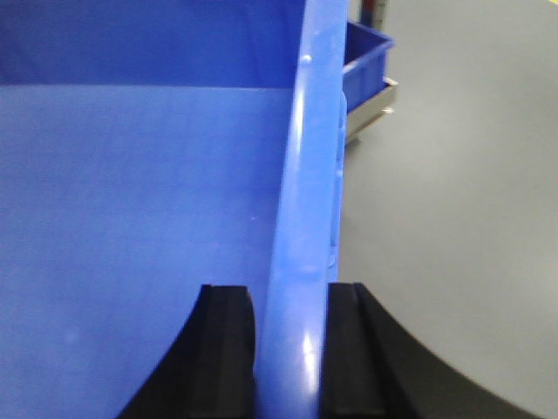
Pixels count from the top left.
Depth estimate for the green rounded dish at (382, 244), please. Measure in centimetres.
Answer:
I'd need a view that shows the green rounded dish, and this one doesn't.
If you stretched a string from the blue bin at (132, 193) straight to the spot at pixel (161, 85), how long would it be in centimetres?
Answer:
approximately 10.1 centimeters
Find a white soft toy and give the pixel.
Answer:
There isn't a white soft toy in this view.
